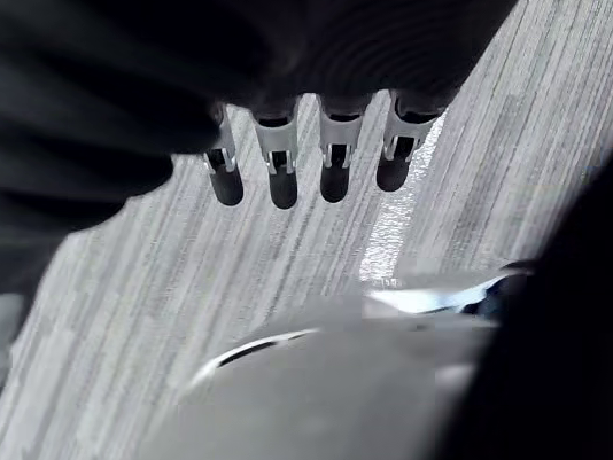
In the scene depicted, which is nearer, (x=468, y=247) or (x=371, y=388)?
(x=371, y=388)

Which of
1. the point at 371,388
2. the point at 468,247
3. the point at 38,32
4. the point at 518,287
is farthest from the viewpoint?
the point at 468,247

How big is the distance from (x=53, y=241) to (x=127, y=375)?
2.546 feet

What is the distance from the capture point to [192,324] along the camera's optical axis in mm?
701

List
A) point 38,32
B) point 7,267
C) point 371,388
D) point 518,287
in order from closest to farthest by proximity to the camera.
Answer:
1. point 38,32
2. point 7,267
3. point 371,388
4. point 518,287

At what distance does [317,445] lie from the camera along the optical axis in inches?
3.74

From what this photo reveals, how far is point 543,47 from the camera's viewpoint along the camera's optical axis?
2.092 ft

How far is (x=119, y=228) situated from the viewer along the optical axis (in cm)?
82.1

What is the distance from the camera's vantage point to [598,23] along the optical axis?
62.2cm

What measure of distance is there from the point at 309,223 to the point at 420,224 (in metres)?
0.204

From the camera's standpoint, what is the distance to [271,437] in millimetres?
100

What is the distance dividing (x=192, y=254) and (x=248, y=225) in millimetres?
146

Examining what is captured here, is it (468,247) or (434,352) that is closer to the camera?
(434,352)

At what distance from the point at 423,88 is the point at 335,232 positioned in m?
0.588

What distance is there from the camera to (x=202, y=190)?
2.574 ft

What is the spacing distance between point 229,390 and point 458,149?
62.7cm

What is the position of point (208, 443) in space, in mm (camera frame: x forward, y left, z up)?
(105, 32, -69)

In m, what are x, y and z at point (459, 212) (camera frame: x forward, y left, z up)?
(0.614, -0.259, 0.028)

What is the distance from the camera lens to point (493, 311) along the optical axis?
173 millimetres

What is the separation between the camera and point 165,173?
6.8 centimetres

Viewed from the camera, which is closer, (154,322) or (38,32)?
(38,32)

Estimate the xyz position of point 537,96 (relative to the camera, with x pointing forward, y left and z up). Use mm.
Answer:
(619, -381, 219)

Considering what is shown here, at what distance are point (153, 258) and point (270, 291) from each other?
0.304 m
